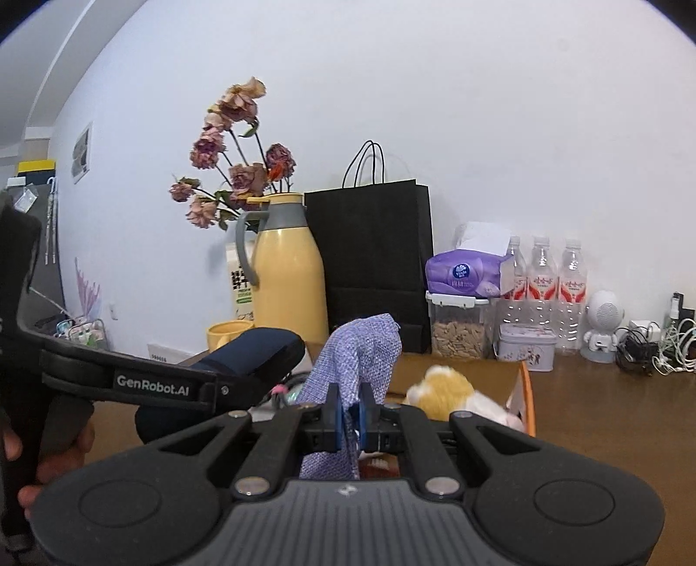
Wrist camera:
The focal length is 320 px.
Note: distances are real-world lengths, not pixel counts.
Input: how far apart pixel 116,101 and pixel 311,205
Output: 1505 mm
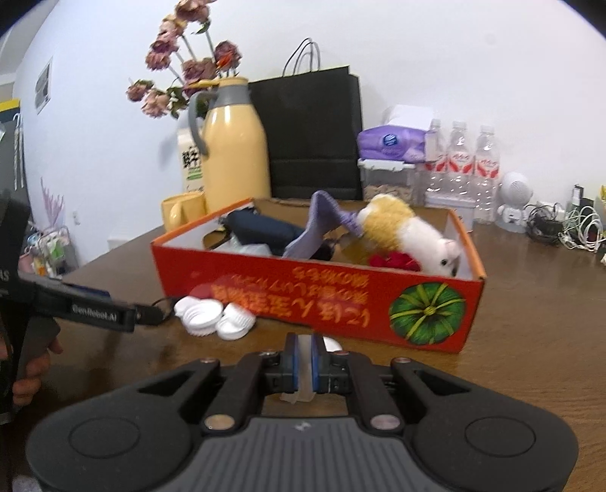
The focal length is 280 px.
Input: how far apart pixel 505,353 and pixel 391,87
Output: 598 mm
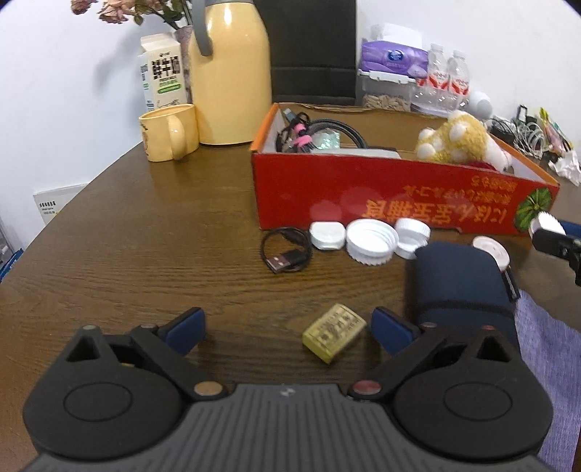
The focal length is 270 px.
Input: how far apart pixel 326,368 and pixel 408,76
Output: 533 mm
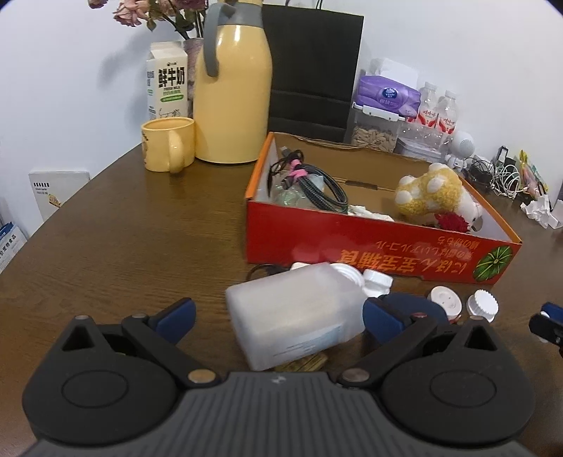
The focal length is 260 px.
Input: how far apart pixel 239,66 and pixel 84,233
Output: 329 mm
